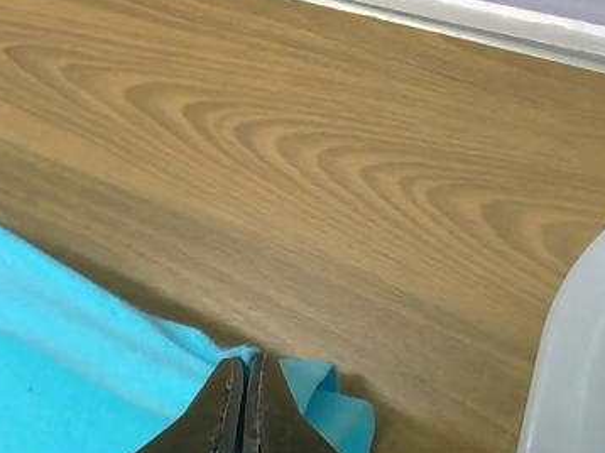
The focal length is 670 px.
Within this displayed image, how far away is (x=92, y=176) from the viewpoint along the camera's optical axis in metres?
0.30

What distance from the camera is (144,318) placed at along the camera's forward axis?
246 millimetres

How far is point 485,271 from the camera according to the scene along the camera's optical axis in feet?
0.75

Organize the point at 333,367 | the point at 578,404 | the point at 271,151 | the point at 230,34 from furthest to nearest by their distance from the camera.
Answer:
the point at 230,34 → the point at 271,151 → the point at 333,367 → the point at 578,404

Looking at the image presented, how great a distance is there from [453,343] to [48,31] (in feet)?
0.85

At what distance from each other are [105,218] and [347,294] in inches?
4.60

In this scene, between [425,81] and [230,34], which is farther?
[230,34]

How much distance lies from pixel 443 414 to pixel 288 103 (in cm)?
13.9

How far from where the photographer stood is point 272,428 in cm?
9.7

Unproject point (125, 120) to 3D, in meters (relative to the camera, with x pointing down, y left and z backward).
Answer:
(-0.048, 0.081, -0.307)

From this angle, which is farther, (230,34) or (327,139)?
(230,34)

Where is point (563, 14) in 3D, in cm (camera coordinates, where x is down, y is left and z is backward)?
(-7.7, -9.5, -25.5)

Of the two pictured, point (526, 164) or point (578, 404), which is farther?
point (526, 164)

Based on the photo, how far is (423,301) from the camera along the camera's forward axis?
0.757ft

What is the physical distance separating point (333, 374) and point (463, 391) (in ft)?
0.14

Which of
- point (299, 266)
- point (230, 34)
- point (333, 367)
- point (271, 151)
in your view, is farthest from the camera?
point (230, 34)

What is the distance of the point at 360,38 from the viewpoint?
279mm

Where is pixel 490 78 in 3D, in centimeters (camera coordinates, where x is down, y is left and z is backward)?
(-5.4, -6.9, -25.3)

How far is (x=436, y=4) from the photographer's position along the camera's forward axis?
0.27 metres

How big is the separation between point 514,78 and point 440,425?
0.13 metres

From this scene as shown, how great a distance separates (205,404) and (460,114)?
176mm

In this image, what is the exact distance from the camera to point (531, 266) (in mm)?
223

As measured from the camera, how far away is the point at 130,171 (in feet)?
0.97
